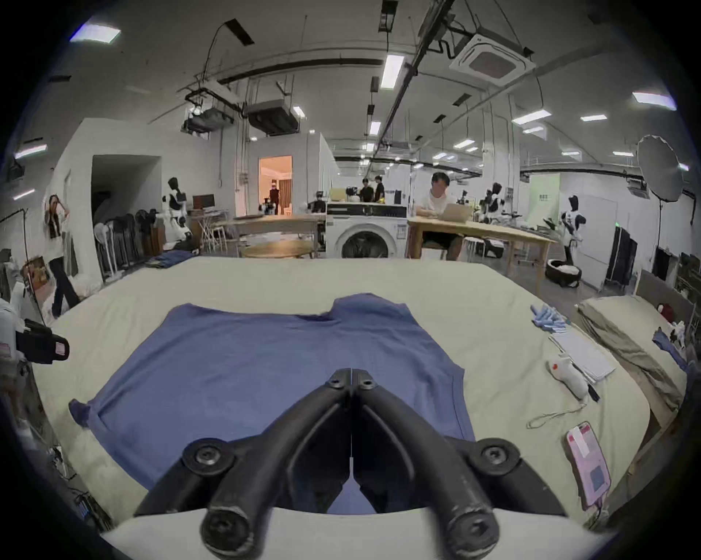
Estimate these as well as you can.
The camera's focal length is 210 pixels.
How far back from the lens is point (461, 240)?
about 2.04 m
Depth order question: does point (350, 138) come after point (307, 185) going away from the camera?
yes
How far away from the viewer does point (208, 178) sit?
about 4.54 m
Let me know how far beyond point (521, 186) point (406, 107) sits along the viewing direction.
about 1.74 m
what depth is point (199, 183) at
about 4.26 m
